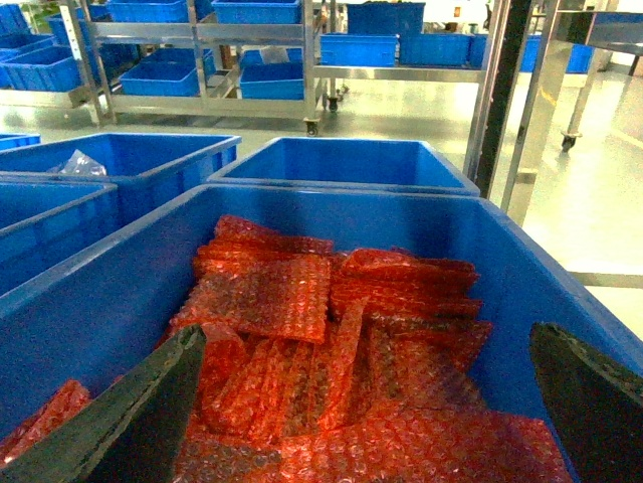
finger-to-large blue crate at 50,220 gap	40.4 centimetres.
